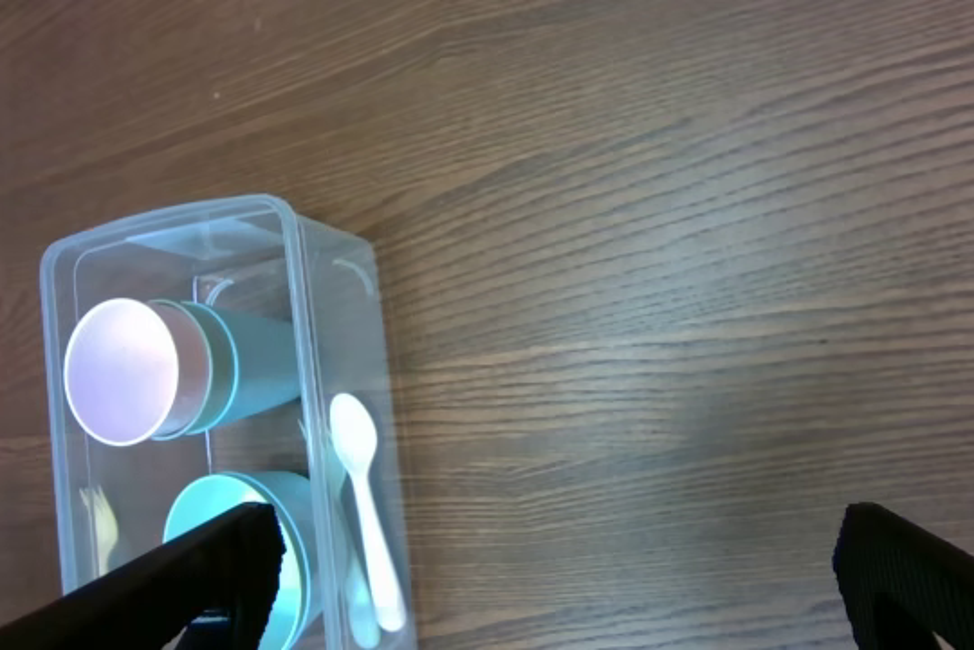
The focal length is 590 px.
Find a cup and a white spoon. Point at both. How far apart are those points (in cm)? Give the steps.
Cup: at (136, 367), depth ≈ 29.6 cm
White spoon: at (352, 425), depth ≈ 38.0 cm
Offset across the image ≈ 9.4 cm
Depth offset = 38.0 − 29.6 = 8.4 cm
Total distance = √(offset across the image² + depth offset²) = √(9.4² + 8.4²) = 12.6 cm
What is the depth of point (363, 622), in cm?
36.0
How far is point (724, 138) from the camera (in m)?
0.34
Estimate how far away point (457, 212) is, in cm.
38.6
